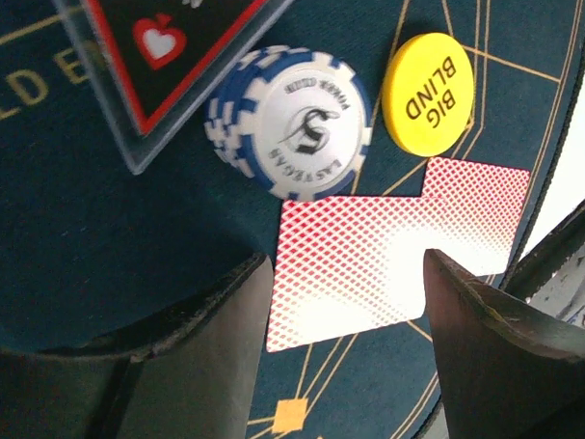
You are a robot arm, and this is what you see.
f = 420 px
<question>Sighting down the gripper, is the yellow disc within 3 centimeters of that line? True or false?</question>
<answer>False</answer>
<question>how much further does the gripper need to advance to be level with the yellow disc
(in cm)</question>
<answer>6.5 centimeters</answer>
